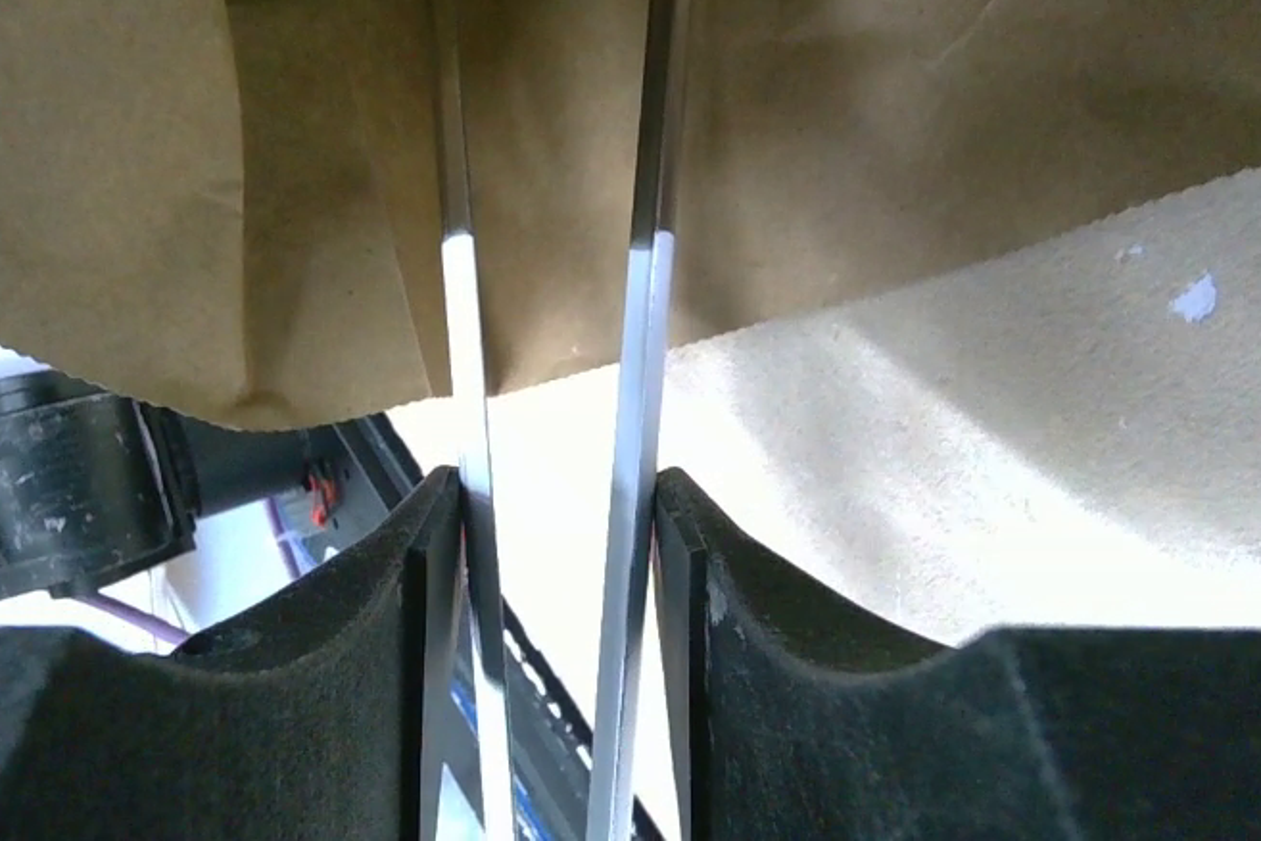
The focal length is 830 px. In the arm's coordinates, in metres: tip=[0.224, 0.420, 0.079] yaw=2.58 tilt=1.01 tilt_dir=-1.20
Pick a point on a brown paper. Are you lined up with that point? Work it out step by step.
Brown paper: pixel (970, 81)
Spot straight below the gripper: (787, 399)
Gap right in the image ≈ 0.032 m
Gap up in the image ≈ 0.067 m
Image right, in the arm's axes = (cos(yaw), sin(yaw)) = (cos(2.58), sin(2.58)) = (-0.846, 0.533)
Image up, in the arm's axes = (-sin(yaw), cos(yaw)) = (-0.533, -0.846)
Move = gap right · image right + gap up · image up = 0.032 · (-0.846, 0.533) + 0.067 · (-0.533, -0.846) = (-0.063, -0.040) m
Goal = tip + move = (0.224, 0.420) + (-0.063, -0.040) = (0.161, 0.380) m
Length of the move = √((-0.063)² + (-0.040)²) = 0.075 m
Lined up (within 0.02 m)? 0.075 ≥ 0.02, so no
